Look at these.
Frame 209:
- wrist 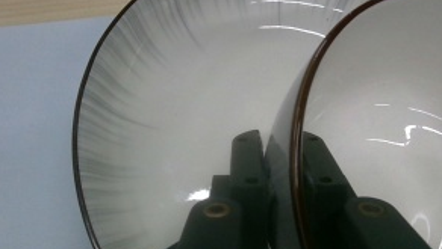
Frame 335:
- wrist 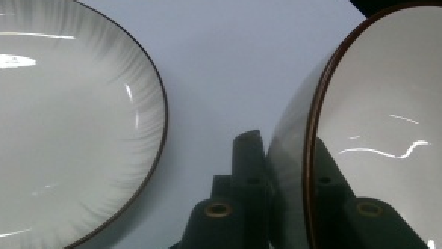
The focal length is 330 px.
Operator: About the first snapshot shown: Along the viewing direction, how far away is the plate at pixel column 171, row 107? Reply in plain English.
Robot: That's 13.6 cm.
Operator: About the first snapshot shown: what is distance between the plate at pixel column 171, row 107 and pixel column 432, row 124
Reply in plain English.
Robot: Just about 10.1 cm.
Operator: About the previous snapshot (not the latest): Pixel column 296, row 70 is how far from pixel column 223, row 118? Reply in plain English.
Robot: Just about 4.5 cm.
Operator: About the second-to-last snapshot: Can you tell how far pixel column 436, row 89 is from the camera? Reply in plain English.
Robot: 11.0 cm from the camera.
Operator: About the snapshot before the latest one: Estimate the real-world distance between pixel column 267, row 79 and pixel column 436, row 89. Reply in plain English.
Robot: I get 6.9 cm.
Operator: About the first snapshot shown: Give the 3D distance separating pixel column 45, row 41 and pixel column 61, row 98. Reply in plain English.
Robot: Best guess: 3.0 cm.
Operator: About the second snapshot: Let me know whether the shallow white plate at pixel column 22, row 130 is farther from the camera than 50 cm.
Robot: nope
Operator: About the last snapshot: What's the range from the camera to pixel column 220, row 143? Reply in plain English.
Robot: That's 24.5 cm.
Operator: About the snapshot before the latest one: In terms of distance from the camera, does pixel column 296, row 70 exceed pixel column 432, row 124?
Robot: yep
